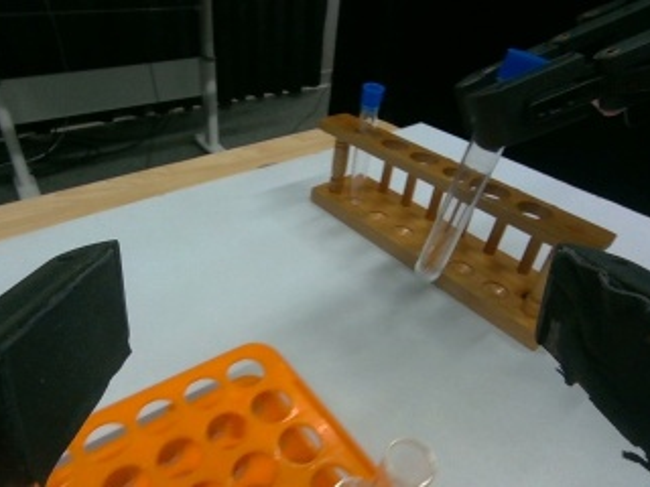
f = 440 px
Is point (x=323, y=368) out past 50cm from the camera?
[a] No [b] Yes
a
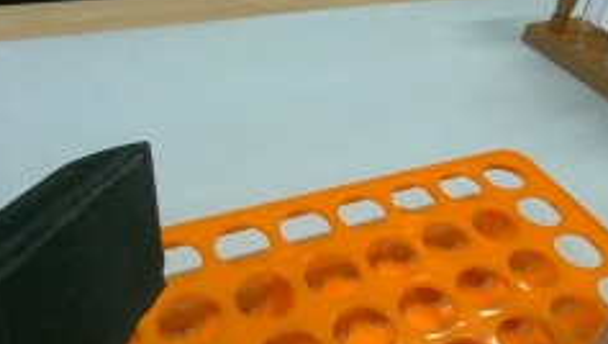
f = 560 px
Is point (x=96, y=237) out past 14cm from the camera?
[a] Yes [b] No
b
